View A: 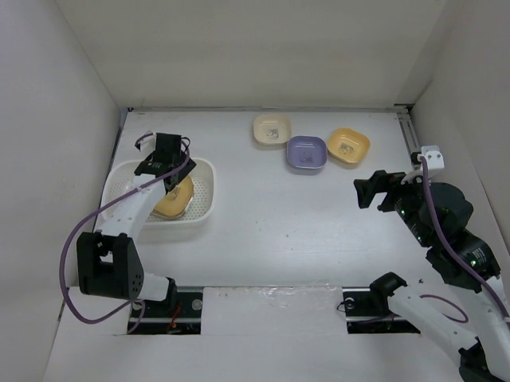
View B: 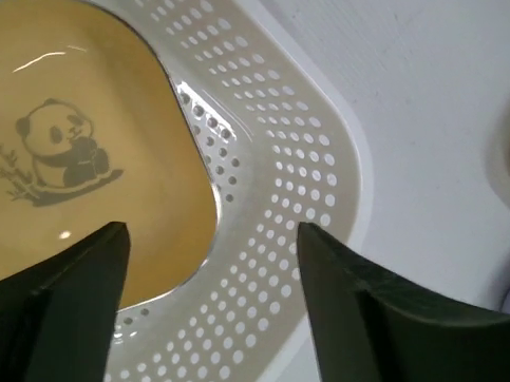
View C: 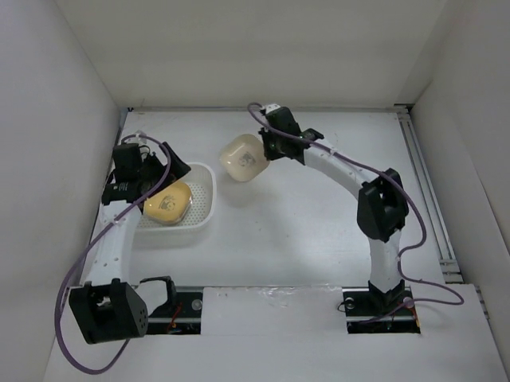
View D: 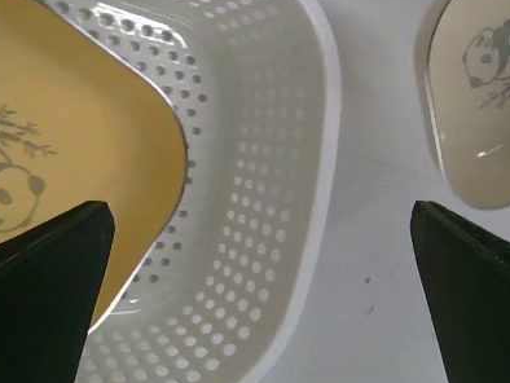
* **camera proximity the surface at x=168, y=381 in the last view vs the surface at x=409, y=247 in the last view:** the surface at x=168, y=381 in the last view
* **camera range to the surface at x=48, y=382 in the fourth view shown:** 12 cm
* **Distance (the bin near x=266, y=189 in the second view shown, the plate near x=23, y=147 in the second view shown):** 14 cm
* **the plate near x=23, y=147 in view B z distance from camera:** 22 cm
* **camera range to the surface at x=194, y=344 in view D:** 30 cm
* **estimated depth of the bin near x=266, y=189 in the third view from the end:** 27 cm
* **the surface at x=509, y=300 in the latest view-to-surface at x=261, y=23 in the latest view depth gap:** 19 cm
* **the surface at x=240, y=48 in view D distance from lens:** 30 cm
